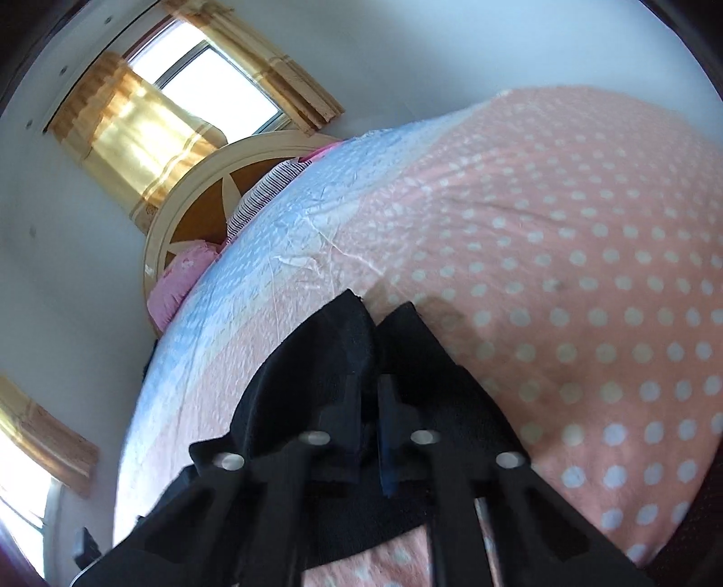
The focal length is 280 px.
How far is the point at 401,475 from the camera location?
0.065 metres

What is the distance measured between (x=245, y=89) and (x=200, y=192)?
0.819 m

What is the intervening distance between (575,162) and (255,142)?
1.831m

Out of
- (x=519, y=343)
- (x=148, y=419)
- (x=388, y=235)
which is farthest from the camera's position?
(x=148, y=419)

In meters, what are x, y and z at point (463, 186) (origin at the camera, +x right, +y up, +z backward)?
(0.089, 0.111, -0.220)

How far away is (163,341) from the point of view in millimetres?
1167

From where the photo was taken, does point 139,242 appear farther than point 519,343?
Yes

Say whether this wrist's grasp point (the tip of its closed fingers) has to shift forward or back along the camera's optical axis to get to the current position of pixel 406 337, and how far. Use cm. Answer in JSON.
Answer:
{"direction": "forward", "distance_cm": 2.7}

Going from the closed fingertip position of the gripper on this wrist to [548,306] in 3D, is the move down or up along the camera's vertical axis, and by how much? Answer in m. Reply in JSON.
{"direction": "up", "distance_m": 0.039}

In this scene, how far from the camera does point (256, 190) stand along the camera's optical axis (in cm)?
137.2

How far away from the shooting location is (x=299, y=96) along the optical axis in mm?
1359

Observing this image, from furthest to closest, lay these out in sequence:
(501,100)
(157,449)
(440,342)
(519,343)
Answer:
(157,449)
(501,100)
(440,342)
(519,343)

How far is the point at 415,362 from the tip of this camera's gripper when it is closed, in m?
0.030

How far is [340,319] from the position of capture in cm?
20.4

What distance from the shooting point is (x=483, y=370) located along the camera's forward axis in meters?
0.123

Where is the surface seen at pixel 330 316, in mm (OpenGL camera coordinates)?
(-26, -5, -212)

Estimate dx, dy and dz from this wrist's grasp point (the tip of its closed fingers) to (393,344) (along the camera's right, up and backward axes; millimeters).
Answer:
(16, 17, -29)

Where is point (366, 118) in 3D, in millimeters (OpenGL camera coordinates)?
(13, 1342, -1610)

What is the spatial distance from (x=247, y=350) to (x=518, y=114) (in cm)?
47.0

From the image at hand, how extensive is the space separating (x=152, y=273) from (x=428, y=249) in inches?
81.95

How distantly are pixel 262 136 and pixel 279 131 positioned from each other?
0.113 meters

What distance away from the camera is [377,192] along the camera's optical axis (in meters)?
0.376

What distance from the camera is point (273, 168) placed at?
140.2cm

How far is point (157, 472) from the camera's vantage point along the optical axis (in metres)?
0.352

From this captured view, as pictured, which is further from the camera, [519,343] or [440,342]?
[440,342]

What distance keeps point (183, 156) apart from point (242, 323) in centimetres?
172.6

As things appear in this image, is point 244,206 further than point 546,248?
Yes
